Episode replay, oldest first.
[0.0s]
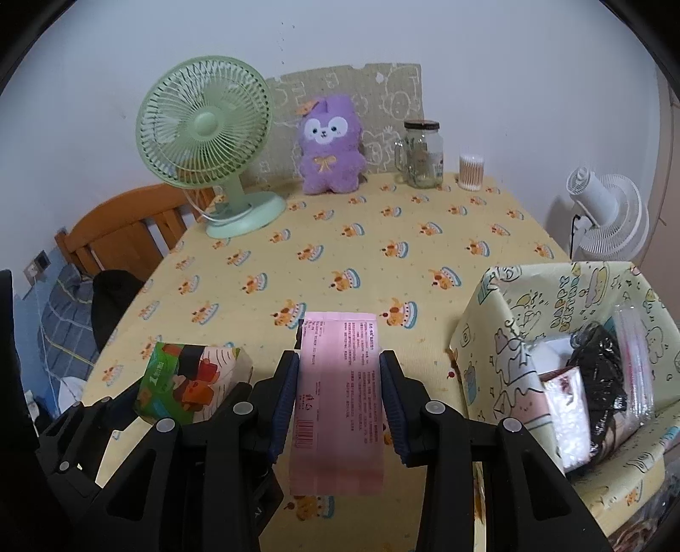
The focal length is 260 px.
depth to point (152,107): 22.8 centimeters
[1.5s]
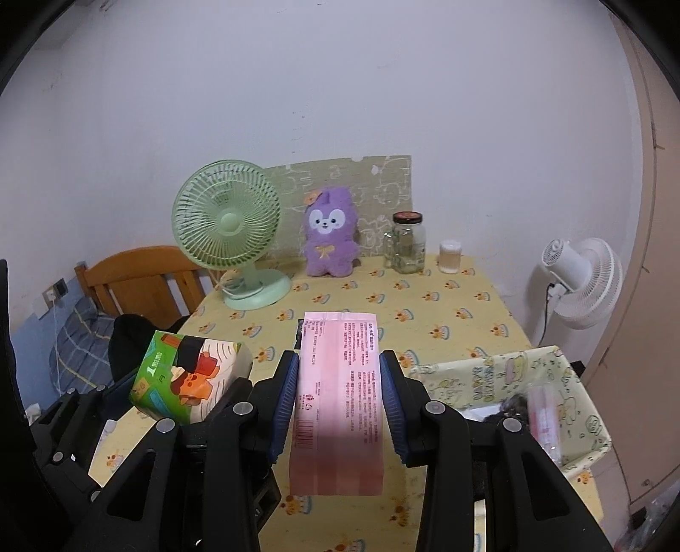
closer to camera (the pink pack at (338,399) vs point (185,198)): the pink pack at (338,399)
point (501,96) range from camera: 45.6 centimeters
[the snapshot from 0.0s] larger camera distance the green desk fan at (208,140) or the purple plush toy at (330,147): the purple plush toy
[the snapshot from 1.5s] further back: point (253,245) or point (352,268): point (352,268)
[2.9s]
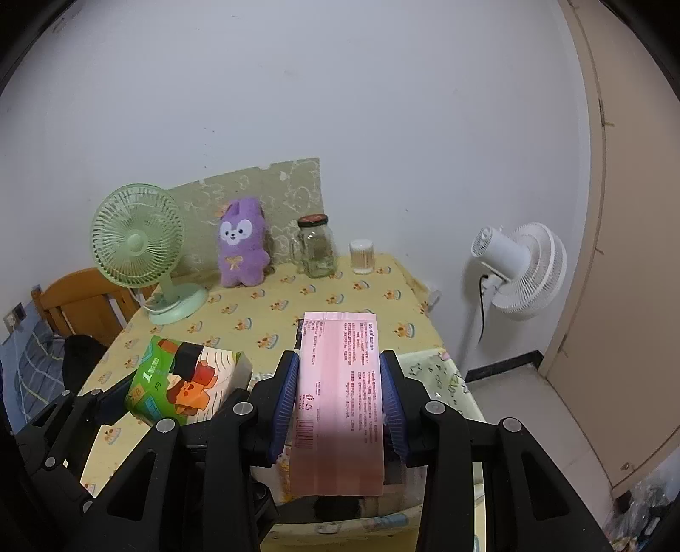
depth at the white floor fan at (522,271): 57.3 centimeters
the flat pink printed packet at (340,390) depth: 11.0 centimeters
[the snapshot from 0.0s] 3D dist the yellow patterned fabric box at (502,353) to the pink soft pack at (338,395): 8.6 centimeters
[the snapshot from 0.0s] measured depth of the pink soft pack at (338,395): 10.8 centimeters
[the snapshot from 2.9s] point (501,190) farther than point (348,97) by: 13.8 centimeters
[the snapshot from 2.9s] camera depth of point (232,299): 58.5 centimeters
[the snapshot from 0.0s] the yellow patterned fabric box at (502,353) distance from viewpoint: 11.5 centimeters
